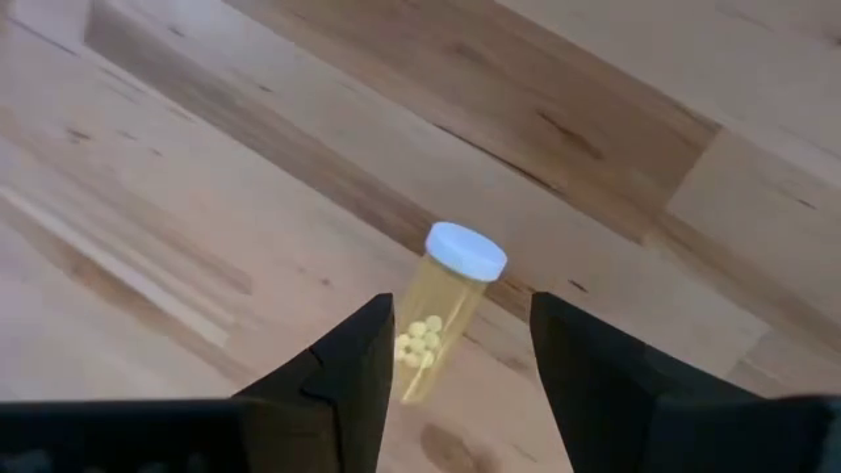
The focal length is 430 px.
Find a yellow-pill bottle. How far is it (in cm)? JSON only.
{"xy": [463, 262], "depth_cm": 14.2}
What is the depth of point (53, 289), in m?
0.205
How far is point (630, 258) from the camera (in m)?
0.142
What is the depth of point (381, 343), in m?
0.083
